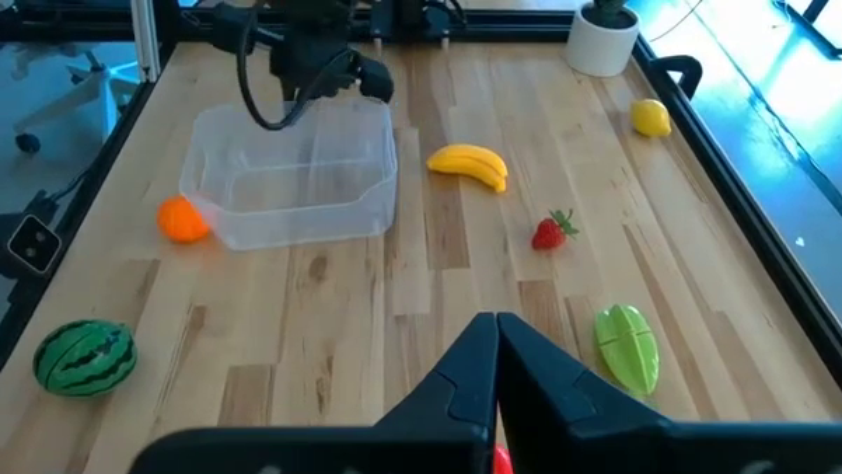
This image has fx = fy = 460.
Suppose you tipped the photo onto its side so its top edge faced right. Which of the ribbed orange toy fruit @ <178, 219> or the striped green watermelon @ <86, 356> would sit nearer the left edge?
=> the striped green watermelon
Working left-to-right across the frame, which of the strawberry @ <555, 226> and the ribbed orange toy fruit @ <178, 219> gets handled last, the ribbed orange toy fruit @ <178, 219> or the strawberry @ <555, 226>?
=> the strawberry
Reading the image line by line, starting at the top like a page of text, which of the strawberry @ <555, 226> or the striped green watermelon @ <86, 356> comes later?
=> the striped green watermelon
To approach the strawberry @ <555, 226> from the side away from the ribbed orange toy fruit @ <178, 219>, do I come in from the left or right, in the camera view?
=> right
